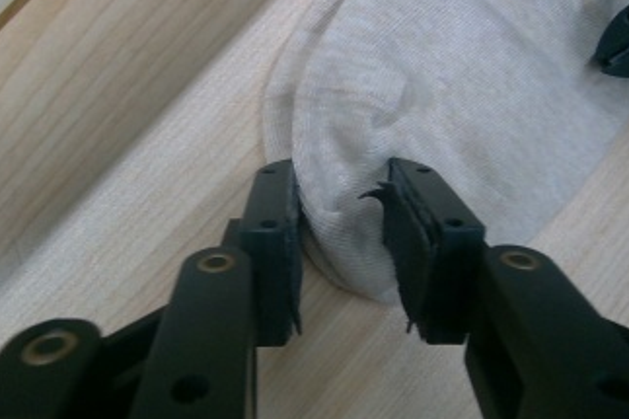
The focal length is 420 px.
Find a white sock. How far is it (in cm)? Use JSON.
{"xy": [433, 73], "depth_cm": 10.0}
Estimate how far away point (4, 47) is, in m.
0.104
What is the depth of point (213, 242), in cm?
10.8
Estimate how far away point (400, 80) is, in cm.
9.9
